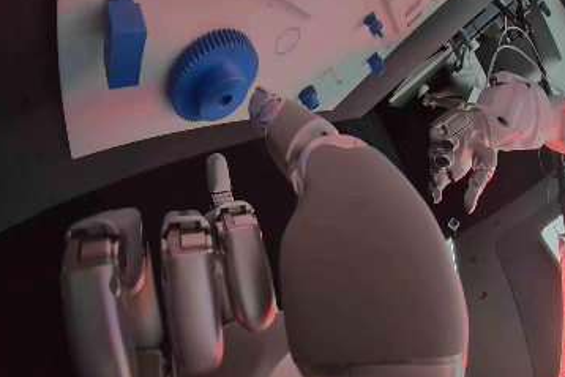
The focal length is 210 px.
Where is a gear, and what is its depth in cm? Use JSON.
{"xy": [213, 74], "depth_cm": 10.9}
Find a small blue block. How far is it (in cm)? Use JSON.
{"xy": [125, 38], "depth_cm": 5.1}
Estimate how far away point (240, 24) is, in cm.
10.8
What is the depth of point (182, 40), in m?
0.093
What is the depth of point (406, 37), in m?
0.272
